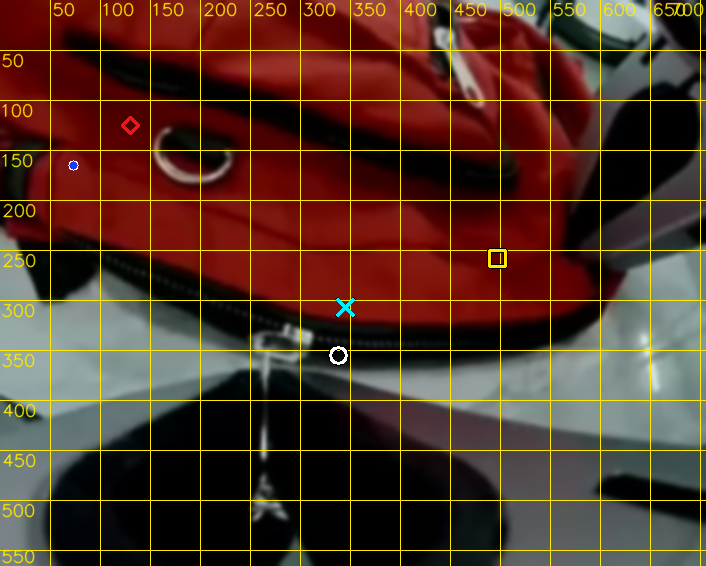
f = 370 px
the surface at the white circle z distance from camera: 13.3 centimeters.
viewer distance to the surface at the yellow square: 16.3 centimeters.
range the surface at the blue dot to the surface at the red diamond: 3.2 centimeters.
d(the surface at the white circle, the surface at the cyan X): 1.7 centimeters.
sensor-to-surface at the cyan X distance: 13.0 centimeters.
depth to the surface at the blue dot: 9.1 centimeters.
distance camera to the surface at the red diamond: 11.3 centimeters.
